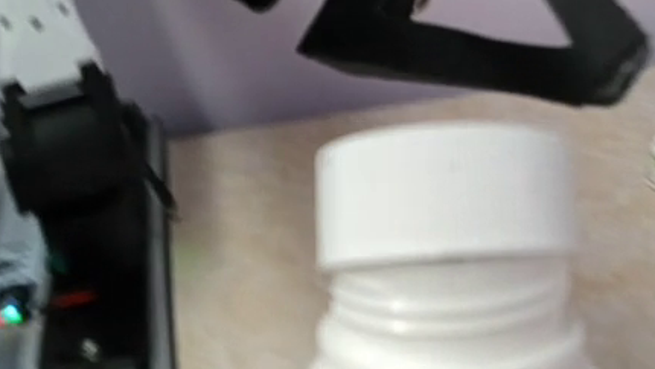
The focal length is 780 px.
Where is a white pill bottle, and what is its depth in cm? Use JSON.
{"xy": [451, 360], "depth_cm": 6.8}
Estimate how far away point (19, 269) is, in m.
0.510
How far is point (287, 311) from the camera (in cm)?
48.0
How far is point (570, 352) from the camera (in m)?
0.076
